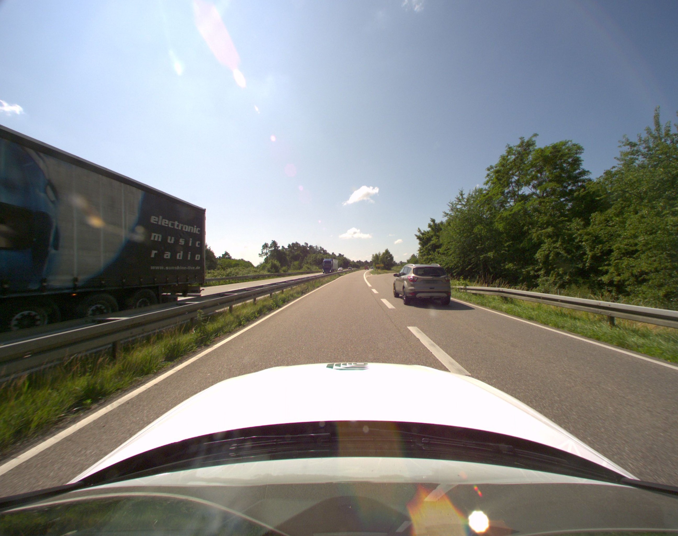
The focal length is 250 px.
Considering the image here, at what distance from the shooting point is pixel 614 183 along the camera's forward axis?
14.3 metres

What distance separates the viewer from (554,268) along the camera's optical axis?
1822cm

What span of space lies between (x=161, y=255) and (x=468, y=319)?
9.55m

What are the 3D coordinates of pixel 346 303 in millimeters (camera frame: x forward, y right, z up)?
(10991, 135, -1570)

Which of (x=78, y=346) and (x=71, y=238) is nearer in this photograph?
(x=78, y=346)

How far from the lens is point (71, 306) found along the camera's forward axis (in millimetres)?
5418

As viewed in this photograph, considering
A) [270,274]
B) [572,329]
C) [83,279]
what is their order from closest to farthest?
[83,279] < [572,329] < [270,274]

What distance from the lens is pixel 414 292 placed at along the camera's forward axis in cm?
927

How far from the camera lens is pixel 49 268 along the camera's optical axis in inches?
196

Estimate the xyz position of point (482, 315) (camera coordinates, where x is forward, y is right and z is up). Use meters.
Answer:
(7.95, 4.36, -1.52)

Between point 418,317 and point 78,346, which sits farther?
point 418,317

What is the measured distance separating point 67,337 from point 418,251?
3323 centimetres

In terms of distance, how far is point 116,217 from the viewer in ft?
21.0

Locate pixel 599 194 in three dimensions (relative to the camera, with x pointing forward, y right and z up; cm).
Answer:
(1714, 1728, 478)

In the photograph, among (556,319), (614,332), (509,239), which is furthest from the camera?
(509,239)

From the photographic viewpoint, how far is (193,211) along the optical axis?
9.62 meters

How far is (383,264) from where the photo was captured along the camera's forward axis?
63027mm

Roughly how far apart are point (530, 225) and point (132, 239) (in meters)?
27.7

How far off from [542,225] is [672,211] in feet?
22.4

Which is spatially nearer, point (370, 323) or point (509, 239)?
point (370, 323)

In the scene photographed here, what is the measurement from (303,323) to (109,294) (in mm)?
4862

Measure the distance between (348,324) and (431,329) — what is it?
2129mm

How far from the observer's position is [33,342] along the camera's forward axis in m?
3.38
